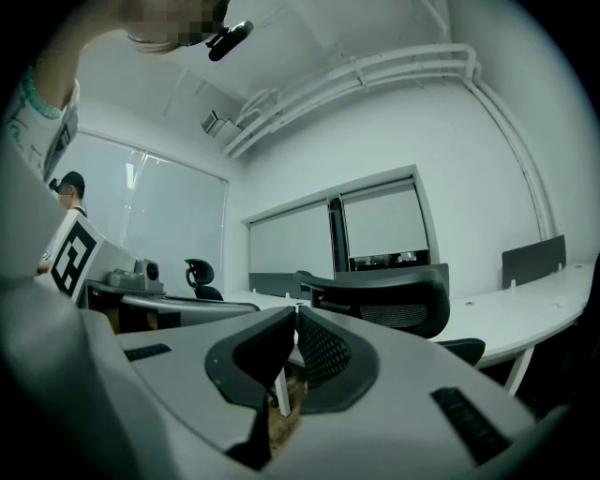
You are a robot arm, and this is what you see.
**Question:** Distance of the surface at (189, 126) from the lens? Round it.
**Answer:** 1.4 meters

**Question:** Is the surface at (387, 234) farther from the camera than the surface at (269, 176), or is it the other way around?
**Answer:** the surface at (269, 176)

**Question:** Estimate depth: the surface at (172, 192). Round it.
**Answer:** 1.3 meters

